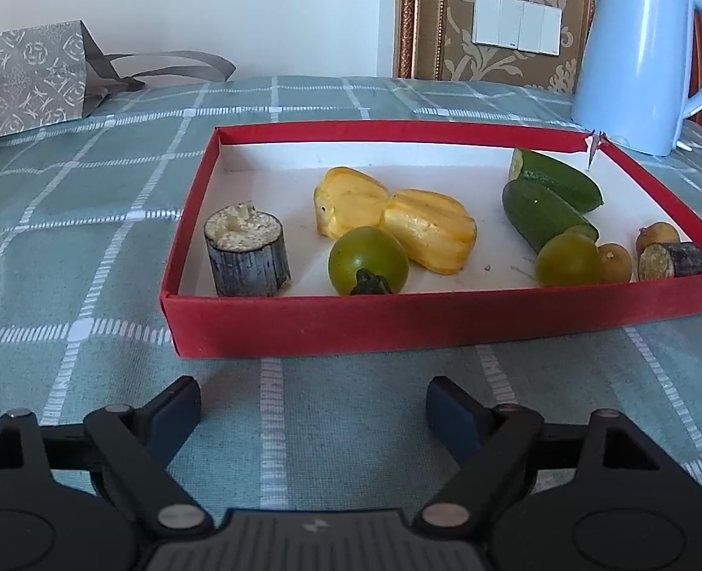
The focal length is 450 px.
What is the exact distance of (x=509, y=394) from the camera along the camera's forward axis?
0.557 ft

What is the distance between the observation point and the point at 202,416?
154 millimetres

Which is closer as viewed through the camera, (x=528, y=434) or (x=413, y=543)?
(x=413, y=543)

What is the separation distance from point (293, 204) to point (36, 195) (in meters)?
0.208

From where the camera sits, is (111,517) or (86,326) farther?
(86,326)

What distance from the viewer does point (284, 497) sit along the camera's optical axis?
13.0 centimetres

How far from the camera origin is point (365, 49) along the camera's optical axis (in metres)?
0.710

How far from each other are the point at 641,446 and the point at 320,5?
2.528 ft

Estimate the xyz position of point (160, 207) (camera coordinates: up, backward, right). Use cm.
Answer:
(5.0, -26.9, -12.2)

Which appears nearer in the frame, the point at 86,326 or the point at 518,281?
the point at 86,326

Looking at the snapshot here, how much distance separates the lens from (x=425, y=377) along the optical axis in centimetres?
17.5

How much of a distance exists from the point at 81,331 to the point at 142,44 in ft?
2.184

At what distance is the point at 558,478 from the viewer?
0.443 ft

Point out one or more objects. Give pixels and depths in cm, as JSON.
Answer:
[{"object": "dark-barked sugarcane stump", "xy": [247, 253], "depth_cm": 18.3}, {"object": "desk", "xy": [17, 260], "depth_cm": 21.7}, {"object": "shallow red box", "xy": [440, 324], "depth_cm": 17.4}, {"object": "round green fruit", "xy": [368, 260], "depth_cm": 18.6}]

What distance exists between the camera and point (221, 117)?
416 millimetres

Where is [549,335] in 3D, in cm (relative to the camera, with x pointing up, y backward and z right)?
(-2.3, -19.3, 9.1)

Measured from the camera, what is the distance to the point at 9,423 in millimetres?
72

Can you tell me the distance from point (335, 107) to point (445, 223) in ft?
0.937
